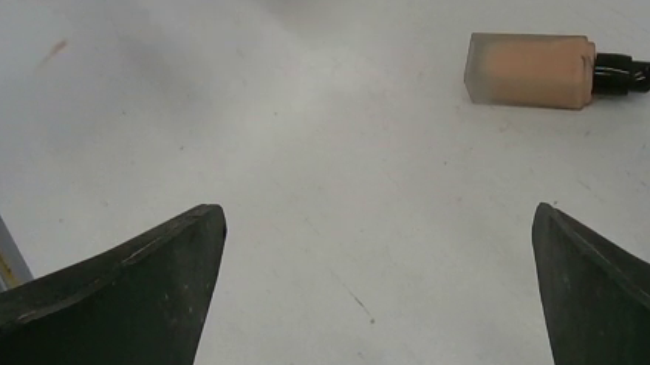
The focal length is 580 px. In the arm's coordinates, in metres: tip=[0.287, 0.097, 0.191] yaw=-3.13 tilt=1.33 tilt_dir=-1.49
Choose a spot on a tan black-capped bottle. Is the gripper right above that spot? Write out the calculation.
Tan black-capped bottle: pixel (514, 70)
Spot straight below the gripper: (474, 323)
Error right in the picture ≈ 0.032 m
Error up in the picture ≈ 0.128 m
Picture right, in the arm's axes = (cos(yaw), sin(yaw)) = (cos(-3.13), sin(-3.13)) = (-1.000, -0.012)
Picture up, in the arm's axes = (-sin(yaw), cos(yaw)) = (0.012, -1.000)
Move = error right × picture right + error up × picture up = 0.032 × (-1.000, -0.012) + 0.128 × (0.012, -1.000) = (-0.030, -0.128) m
Goal = tip + move = (0.287, 0.097) + (-0.030, -0.128) = (0.257, -0.031) m
Length of the move = √((-0.030)² + (-0.128)²) = 0.131 m
Lined up (within 0.02 m)? 0.131 ≥ 0.02, so no
